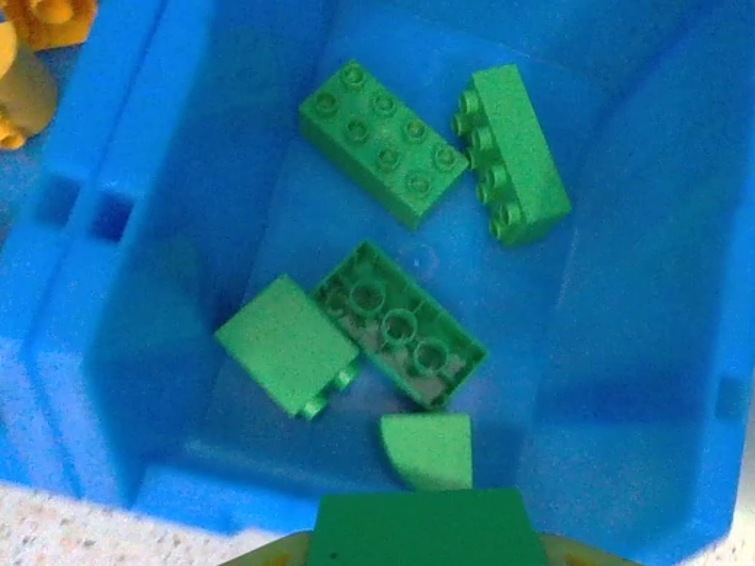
<question>Does the green brick at [352, 117] have a width larger than 0.02 m?
A) Yes
B) No</question>
<answer>A</answer>
<question>Between the blue bin at [604, 403] and the green brick at [352, 117], how far is it?
A) 0.04 m
B) 0.02 m
C) 0.14 m
D) 0.07 m</question>
<answer>C</answer>
<question>I'm trying to tell which is farther from the camera, the green brick at [352, 117] or the blue bin at [604, 403].
A) the green brick
B) the blue bin</question>
<answer>A</answer>
<question>Can you estimate how long the green brick at [352, 117] is?
A) 0.06 m
B) 0.03 m</question>
<answer>A</answer>
